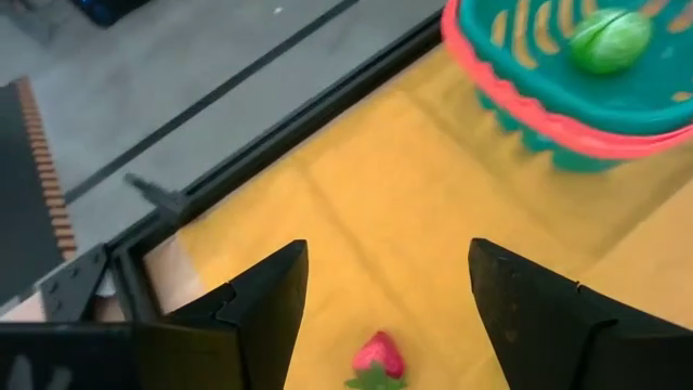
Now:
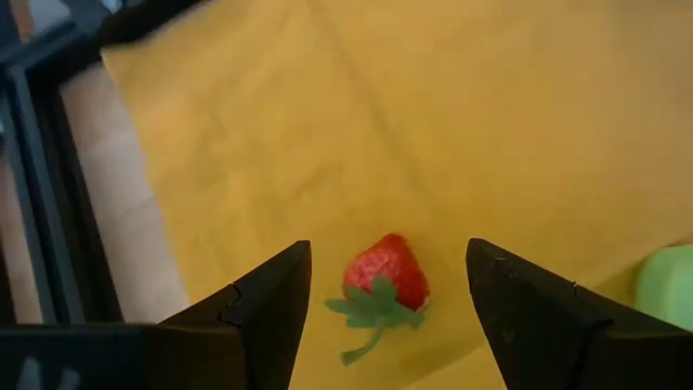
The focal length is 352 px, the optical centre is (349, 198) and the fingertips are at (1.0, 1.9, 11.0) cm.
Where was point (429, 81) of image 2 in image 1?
[391, 227]
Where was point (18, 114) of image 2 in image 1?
[125, 278]
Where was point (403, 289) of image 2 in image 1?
[391, 369]
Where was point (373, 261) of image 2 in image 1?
[368, 350]
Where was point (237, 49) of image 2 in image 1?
[265, 217]
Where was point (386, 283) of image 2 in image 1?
[379, 363]
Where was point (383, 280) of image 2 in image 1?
[377, 361]
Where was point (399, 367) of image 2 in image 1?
out of view
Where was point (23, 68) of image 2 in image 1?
[125, 248]
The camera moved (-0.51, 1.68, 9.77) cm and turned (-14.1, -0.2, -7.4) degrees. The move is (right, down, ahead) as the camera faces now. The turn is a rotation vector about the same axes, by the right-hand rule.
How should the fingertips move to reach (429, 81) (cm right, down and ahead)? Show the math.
Match in image 1: (391, 227)
Lens distortion: small
Without the rotation = (391, 227) rotated by (14.1, 0.2, 7.4) degrees = (394, 145)
Disparity in y = 145 - 81 = 64 px
Pixels from centre = 145 - 198 = -53 px
Depth = (focal length * move down - pixels from centre * move ahead) / disparity = (352 * 1.68 - (-53) * 9.77) / 64 = (591.36 - (-517.81)) / 64 = 1109.17 / 64 = 17.3 cm
Right of the camera = (x - centre x) * depth / focal length = (429 - 349) * 17.3 / 352 = 3.9 cm
Down from the camera = (y - centre y) * depth / focal length = (81 - 198) * 17.3 / 352 = -5.8 cm
From the fingertips = (right, down, depth) - fingertips = (3.9, -5.8, 17.3) - (1.0, 1.9, 11.0) = (2.9, -7.7, 6.3) cm
Between the fingers? no
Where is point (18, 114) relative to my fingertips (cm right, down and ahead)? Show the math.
Match in image 1: (125, 278)
Lens distortion: small
Without the rotation = (125, 278) rotated by (14.1, 0.2, 7.4) degrees = (127, 161)
Disparity in x = 127 - 18 = 109 px
Pixels from centre = 127 - 349 = -222 px
Depth = (focal length * move right - pixels from centre * move ahead) / disparity = (352 * (-0.51) - (-222) * 9.77) / 109 = (-179.52 - (-2168.94)) / 109 = 1989.42 / 109 = 18.3 cm
Right of the camera ~ -17.4 cm
Down from the camera ~ -4.4 cm
From the fingertips = (right, down, depth) - fingertips = (-17.4, -4.4, 18.3) - (1.0, 1.9, 11.0) = (-18.4, -6.3, 7.3) cm
Between the fingers? no
